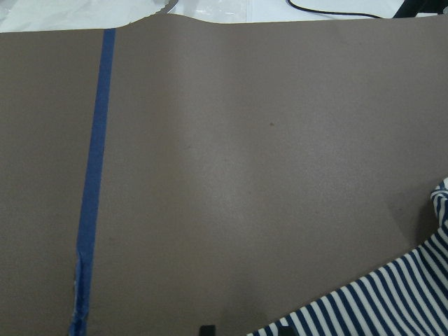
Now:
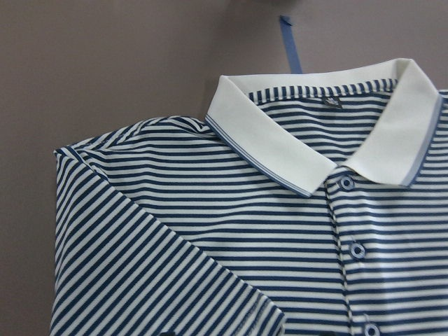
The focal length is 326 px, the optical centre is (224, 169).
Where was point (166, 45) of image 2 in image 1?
out of view
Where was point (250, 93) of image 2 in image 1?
out of view
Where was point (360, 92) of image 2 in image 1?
out of view
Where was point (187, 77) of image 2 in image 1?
out of view
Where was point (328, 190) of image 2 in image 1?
out of view
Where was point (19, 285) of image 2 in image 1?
out of view
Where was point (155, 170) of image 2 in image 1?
out of view
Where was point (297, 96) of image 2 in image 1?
out of view
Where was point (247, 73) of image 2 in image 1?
out of view
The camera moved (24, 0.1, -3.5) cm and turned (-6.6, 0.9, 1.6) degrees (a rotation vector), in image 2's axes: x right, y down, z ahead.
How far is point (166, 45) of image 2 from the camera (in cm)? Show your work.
Match in image 1: out of view, so can't triangulate
Depth by eye ~ 29.4 cm
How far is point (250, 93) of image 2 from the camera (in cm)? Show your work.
Match in image 1: out of view, so can't triangulate
Depth by eye ~ 26.1 cm
